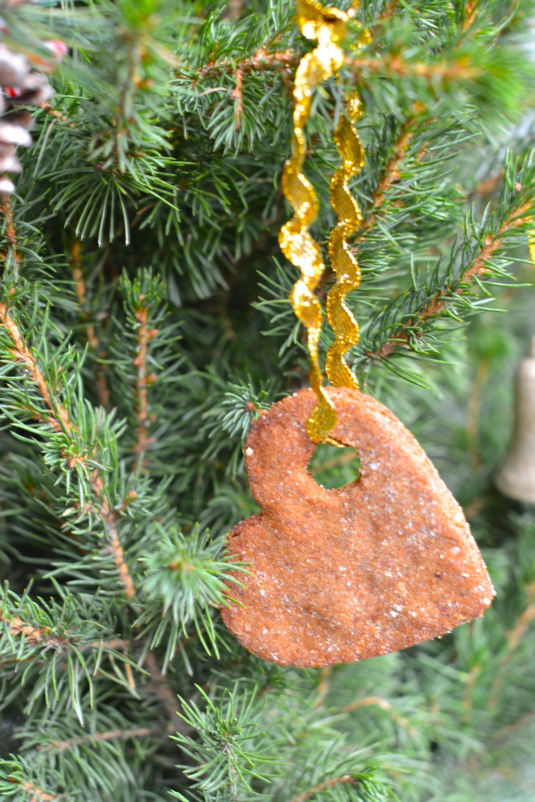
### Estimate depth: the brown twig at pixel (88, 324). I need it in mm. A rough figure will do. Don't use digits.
two hundred twelve millimetres

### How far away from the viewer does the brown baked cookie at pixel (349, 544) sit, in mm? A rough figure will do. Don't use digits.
one hundred eighty-three millimetres

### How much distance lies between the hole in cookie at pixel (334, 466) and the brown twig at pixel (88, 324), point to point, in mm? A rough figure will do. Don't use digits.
eighty-two millimetres

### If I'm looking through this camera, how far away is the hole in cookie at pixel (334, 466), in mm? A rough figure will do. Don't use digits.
two hundred thirty-seven millimetres

